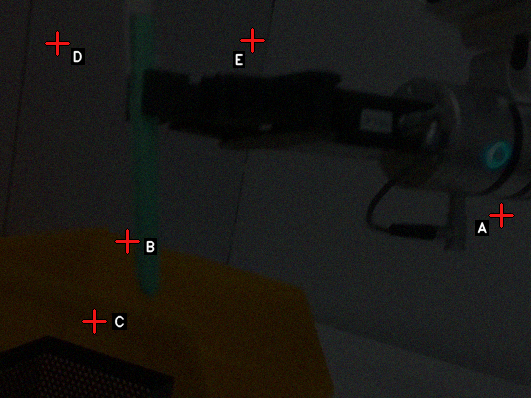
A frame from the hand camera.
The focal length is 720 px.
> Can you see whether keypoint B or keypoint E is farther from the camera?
keypoint E
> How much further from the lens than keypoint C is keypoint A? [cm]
~39.9 cm
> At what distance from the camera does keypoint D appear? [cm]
~52.3 cm
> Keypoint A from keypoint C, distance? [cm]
~53.2 cm
